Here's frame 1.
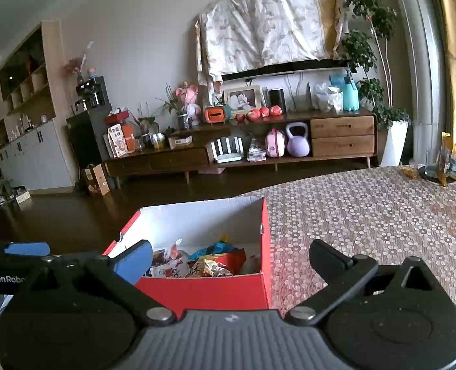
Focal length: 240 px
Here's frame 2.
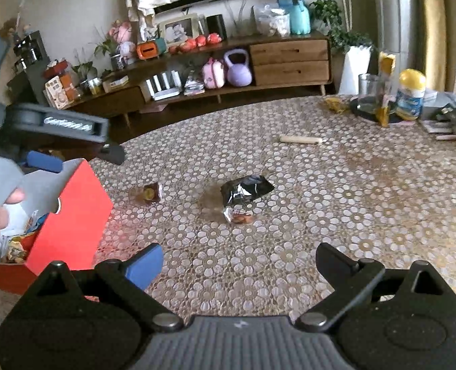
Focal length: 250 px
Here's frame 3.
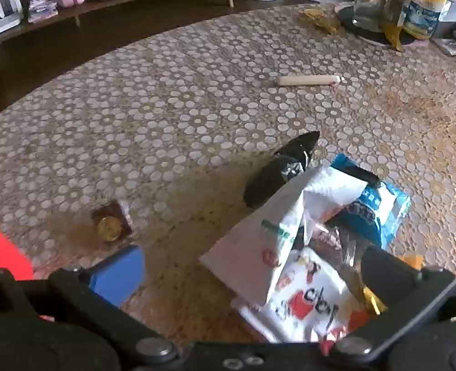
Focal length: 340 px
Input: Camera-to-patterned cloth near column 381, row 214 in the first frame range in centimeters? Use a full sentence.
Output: The distance between the camera and the patterned cloth near column 381, row 214 in the first frame comes out to 50 cm.
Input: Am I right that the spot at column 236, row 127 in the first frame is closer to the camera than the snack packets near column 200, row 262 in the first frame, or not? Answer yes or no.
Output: no
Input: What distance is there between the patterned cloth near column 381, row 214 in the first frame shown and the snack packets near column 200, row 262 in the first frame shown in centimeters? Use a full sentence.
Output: The actual distance between the patterned cloth near column 381, row 214 in the first frame shown and the snack packets near column 200, row 262 in the first frame shown is close to 44 cm.
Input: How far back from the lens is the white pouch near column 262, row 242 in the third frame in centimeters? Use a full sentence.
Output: The white pouch near column 262, row 242 in the third frame lies at roughly 23 cm from the camera.
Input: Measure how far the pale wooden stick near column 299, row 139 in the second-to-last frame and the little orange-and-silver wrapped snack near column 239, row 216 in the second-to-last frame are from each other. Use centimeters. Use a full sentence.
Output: A string stretched from the pale wooden stick near column 299, row 139 in the second-to-last frame to the little orange-and-silver wrapped snack near column 239, row 216 in the second-to-last frame would measure 21 cm.
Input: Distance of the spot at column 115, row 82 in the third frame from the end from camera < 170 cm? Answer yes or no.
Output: no
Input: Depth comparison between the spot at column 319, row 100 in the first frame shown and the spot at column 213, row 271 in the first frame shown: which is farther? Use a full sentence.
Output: Ranking the spot at column 319, row 100 in the first frame shown and the spot at column 213, row 271 in the first frame shown by depth, the farther comes out as the spot at column 319, row 100 in the first frame shown.
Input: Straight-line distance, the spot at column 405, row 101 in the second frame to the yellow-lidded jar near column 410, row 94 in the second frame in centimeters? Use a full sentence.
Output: Taking depth into account, the spot at column 405, row 101 in the second frame and the yellow-lidded jar near column 410, row 94 in the second frame are 2 cm apart.
